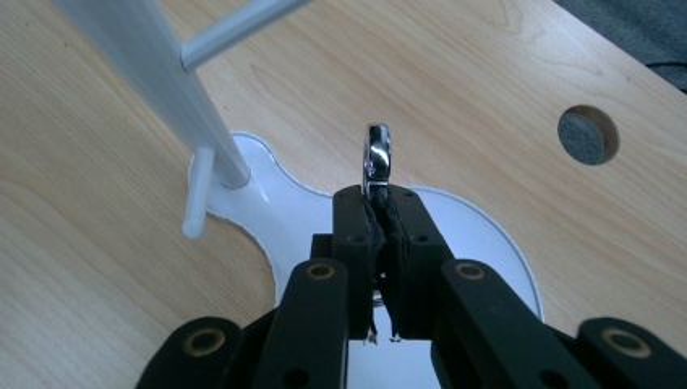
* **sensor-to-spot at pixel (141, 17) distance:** 8.4 cm
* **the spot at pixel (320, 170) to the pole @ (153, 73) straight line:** 15.1 cm
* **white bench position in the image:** can't see any white bench
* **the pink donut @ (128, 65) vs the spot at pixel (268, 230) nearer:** not in this picture
